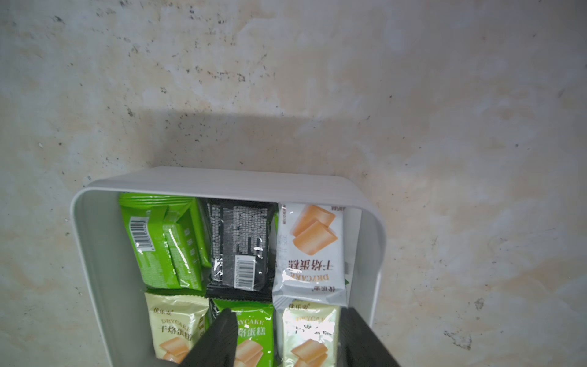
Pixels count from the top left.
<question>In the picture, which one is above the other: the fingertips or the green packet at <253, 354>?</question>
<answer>the fingertips</answer>
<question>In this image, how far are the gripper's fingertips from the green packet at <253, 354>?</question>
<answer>10.5 cm</answer>
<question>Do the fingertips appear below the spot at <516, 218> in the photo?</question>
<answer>yes</answer>
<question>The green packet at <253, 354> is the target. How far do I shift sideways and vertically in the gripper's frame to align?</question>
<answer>left by 3.0 cm, down by 9.6 cm</answer>
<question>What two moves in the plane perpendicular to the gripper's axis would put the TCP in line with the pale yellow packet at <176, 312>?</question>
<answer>left by 9.1 cm, down by 6.6 cm</answer>
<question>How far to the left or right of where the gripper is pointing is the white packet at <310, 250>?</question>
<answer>right by 1.4 cm</answer>
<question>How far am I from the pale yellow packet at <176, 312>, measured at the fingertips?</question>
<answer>12.1 cm</answer>
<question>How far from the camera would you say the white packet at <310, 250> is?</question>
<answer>14.2 cm</answer>
